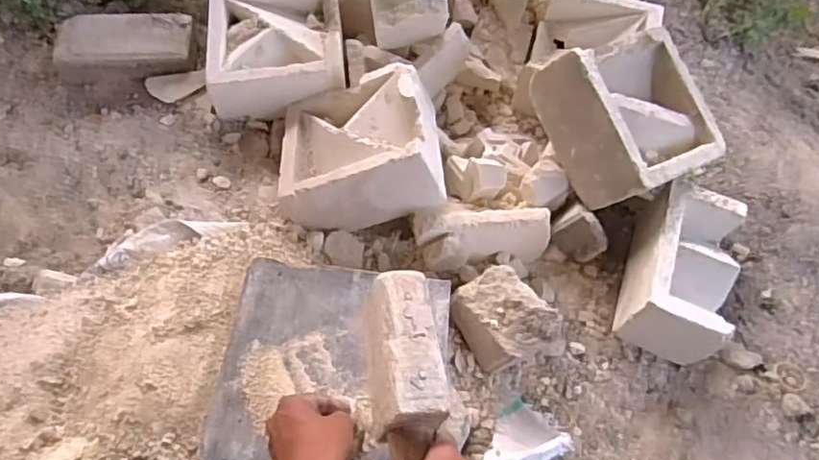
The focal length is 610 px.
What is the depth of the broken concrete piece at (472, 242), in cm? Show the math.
Edges: (415, 240), (550, 227)
Physical span ≈ 17.7 cm
Span in pixels = √((550 - 415)² + (240 - 227)²) = 136 px
Depth = focal length × physical span / span in pixels = 610 × 17.7 / 136 = 79.4 cm
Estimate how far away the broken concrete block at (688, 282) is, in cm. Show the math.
Edges: (709, 190), (666, 360)
Physical span ≈ 22.2 cm
Span in pixels = √((709 - 666)² + (360 - 190)²) = 175 px
Depth = focal length × physical span / span in pixels = 610 × 22.2 / 175 = 77.4 cm
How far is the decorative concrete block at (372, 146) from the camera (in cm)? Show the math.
Edges: (280, 148), (440, 149)
Physical span ≈ 22.6 cm
Span in pixels = √((440 - 280)² + (149 - 148)²) = 160 px
Depth = focal length × physical span / span in pixels = 610 × 22.6 / 160 = 86.2 cm
